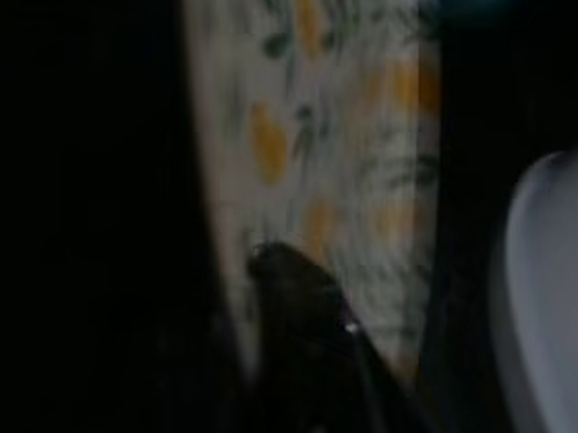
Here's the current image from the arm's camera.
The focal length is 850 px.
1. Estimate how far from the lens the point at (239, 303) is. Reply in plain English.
Close to 8.6 centimeters.
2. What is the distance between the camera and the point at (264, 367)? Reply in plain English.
Maybe 7.9 centimeters.
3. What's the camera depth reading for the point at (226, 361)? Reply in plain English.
About 7.8 centimeters from the camera.
